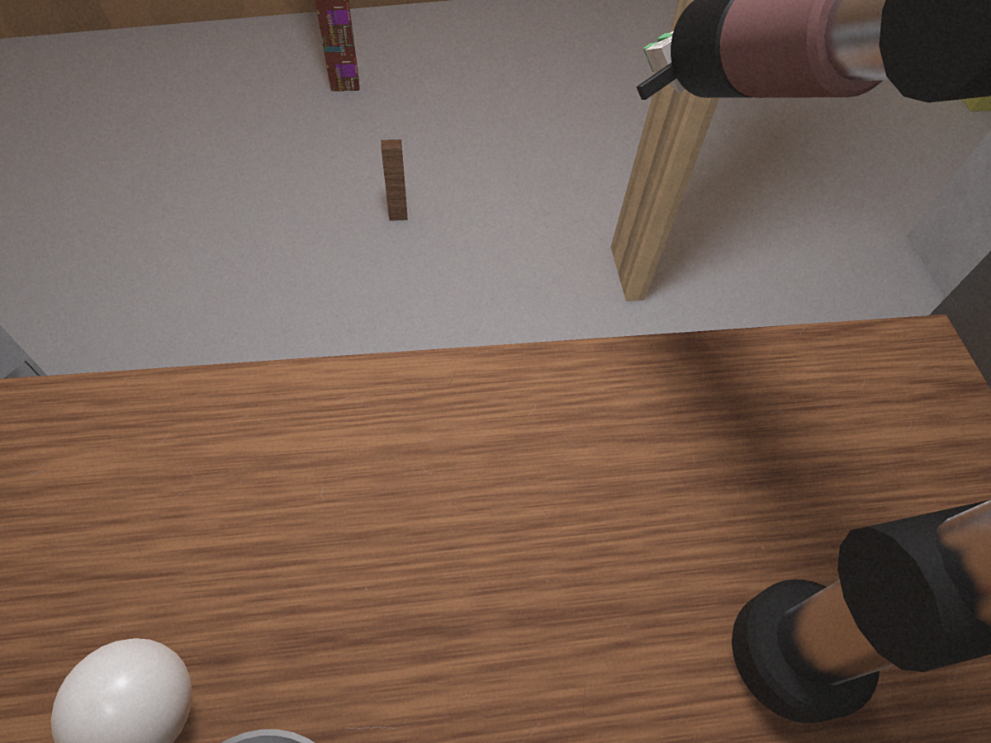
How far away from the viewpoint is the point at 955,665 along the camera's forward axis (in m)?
0.431

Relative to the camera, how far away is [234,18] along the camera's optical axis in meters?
2.322

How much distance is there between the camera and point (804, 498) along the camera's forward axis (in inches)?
19.25

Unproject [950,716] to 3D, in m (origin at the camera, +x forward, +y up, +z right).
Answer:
(0.415, -0.212, 0.278)

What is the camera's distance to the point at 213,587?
435mm

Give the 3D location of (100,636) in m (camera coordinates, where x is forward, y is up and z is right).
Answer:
(0.415, -0.163, -0.242)

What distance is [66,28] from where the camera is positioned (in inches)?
87.34

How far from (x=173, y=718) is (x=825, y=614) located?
34.4cm

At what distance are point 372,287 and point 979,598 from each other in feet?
5.141

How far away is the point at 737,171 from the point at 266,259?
1.377 meters

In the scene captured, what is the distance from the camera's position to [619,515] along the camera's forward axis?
1.558 ft

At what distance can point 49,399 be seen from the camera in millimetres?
502

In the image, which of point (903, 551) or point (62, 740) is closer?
point (903, 551)

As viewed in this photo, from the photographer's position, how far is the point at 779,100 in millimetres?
2224

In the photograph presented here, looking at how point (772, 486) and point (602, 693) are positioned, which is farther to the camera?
point (772, 486)

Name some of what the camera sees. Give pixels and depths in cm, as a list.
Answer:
- ball (124, 696): 34.1 cm

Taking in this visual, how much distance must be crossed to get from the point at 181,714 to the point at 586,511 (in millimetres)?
272

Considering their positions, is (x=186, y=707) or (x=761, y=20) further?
(x=186, y=707)
